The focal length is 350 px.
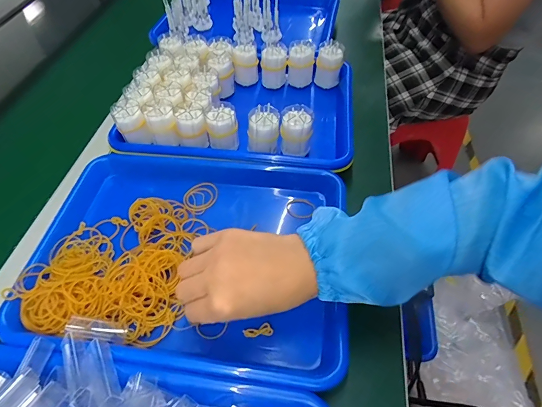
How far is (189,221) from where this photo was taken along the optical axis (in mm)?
418

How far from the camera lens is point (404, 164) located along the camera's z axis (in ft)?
4.806

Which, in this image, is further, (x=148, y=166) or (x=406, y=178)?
(x=406, y=178)

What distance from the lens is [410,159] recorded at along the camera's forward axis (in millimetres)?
1448

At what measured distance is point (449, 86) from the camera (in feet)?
2.806

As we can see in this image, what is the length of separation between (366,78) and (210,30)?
1.012 feet

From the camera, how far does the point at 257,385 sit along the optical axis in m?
0.304

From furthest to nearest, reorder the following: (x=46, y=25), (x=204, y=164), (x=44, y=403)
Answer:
(x=46, y=25)
(x=204, y=164)
(x=44, y=403)

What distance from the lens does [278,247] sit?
1.009 ft

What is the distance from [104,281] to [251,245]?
173 millimetres

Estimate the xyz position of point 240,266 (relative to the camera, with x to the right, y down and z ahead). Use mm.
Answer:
(-25, 52, 289)

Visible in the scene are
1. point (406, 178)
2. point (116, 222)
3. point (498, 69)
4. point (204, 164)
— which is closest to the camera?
point (116, 222)

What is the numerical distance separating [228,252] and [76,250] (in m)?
0.207

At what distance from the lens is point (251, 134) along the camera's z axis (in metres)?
0.445

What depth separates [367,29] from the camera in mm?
755

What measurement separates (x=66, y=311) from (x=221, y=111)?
28.3cm

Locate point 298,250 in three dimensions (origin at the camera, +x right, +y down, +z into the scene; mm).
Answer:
(23, 41, 306)

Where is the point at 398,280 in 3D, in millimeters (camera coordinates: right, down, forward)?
(102, 61, 287)

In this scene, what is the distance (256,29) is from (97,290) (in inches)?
21.90

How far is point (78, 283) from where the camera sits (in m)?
0.352

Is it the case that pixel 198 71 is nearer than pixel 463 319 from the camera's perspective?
Yes

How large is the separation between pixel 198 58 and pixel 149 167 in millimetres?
190
